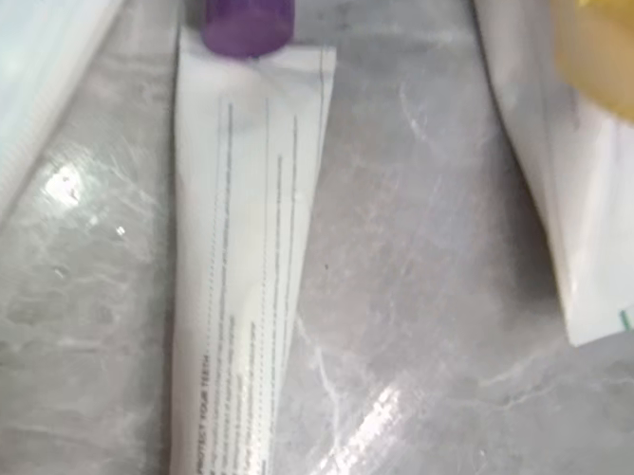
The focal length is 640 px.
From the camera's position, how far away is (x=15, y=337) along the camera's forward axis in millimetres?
163

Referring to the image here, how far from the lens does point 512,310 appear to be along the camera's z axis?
0.759 feet

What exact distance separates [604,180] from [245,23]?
120mm

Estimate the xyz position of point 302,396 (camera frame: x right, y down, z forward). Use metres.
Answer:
(-0.007, 0.044, 0.198)

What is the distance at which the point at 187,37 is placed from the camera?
0.628ft

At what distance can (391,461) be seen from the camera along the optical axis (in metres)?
0.21

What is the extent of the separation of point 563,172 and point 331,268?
0.08m

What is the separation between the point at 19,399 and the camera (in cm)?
16.2

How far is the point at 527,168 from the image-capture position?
0.762ft

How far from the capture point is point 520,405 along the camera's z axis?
0.23 m

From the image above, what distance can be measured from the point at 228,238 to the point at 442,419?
0.284 ft

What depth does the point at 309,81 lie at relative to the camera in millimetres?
203

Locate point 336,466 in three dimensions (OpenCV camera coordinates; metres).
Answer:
(0.003, 0.062, 0.200)

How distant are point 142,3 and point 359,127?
0.08 meters

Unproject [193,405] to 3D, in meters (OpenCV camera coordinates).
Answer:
(-0.035, 0.043, 0.176)

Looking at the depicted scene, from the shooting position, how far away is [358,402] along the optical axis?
20.5cm
